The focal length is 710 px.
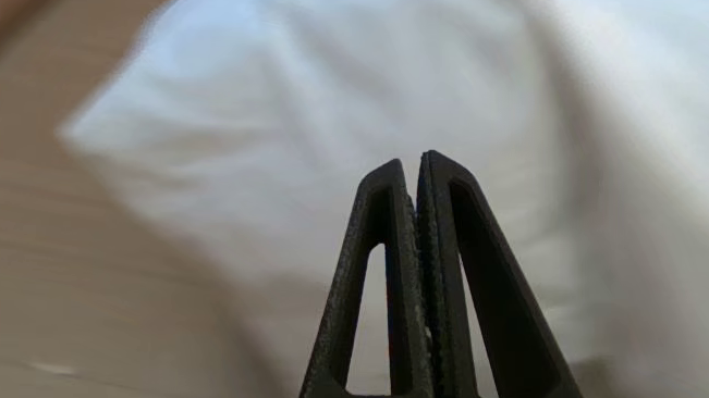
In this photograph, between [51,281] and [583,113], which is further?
[51,281]

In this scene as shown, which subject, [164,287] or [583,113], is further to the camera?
[164,287]

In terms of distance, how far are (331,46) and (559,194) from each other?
0.157m

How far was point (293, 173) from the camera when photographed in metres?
0.442

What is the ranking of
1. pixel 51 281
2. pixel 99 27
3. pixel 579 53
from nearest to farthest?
pixel 579 53, pixel 51 281, pixel 99 27

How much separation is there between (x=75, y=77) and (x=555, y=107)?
120.5 cm

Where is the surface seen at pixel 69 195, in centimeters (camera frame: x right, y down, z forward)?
(-46.1, -0.6, 114.5)

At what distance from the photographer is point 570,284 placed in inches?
16.61

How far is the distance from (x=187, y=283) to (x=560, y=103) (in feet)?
2.514

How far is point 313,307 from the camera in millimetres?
468

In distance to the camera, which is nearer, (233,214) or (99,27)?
(233,214)

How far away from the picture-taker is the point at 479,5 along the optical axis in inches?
15.16

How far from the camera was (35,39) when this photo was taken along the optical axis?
57.66 inches

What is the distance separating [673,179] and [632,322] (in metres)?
0.096

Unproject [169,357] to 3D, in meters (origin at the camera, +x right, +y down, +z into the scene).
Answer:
(-0.248, 0.211, 0.944)

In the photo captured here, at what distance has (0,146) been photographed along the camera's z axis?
121.1 cm

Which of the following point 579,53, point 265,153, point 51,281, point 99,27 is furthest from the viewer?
point 99,27

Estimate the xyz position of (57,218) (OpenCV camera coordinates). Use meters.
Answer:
(-0.465, 0.029, 1.106)

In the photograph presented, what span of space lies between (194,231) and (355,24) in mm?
181

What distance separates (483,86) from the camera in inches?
15.34

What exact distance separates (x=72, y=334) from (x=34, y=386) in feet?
0.281

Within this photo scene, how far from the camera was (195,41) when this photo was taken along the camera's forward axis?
464 mm

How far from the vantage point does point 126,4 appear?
1.602m
